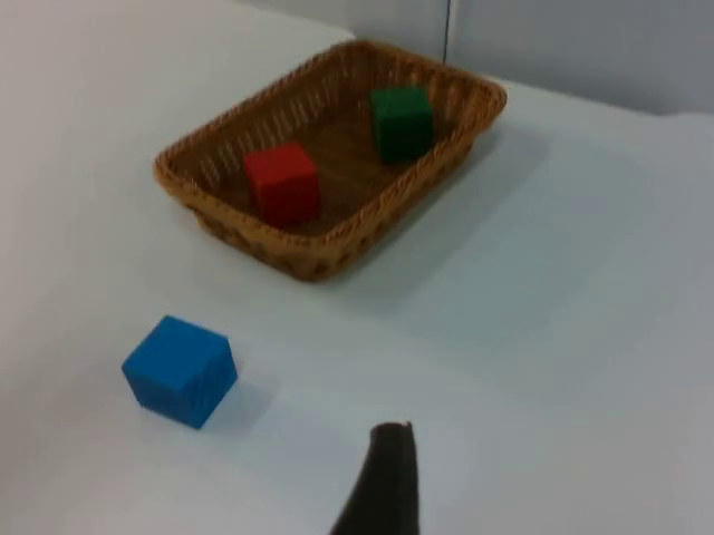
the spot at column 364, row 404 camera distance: 46.7cm
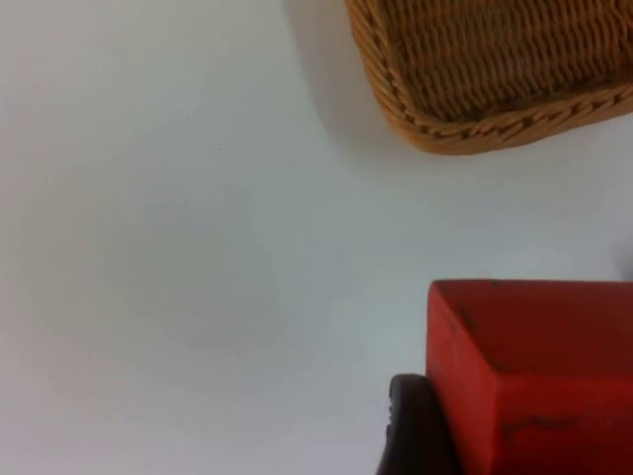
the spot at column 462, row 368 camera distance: 9.1cm
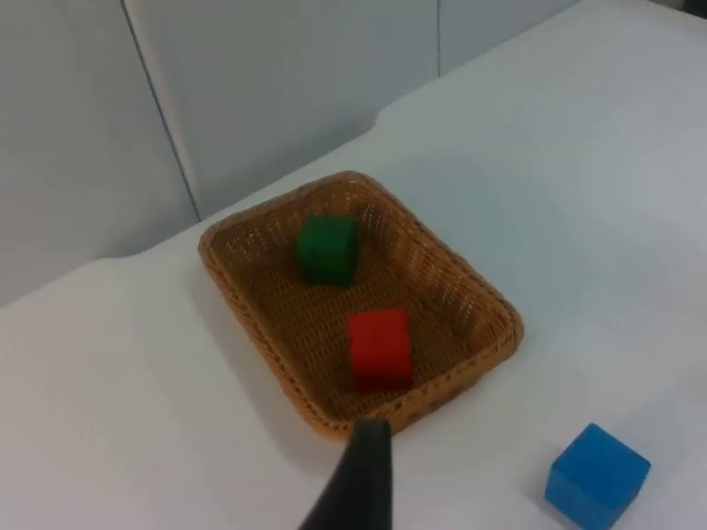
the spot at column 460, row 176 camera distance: 79.5cm
